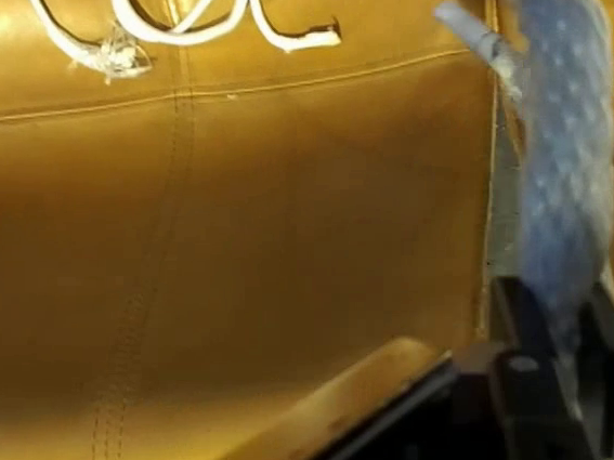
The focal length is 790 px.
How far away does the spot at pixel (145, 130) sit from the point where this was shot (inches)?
Approximately 22 in.
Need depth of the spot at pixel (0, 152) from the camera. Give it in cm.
Approximately 55 cm.
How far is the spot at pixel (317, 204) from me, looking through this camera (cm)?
Approximately 47 cm.
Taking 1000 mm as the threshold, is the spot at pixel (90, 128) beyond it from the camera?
Nope.
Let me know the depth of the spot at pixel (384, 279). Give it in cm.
Approximately 41 cm.
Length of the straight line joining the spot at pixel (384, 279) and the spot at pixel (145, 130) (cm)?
Approximately 23 cm.
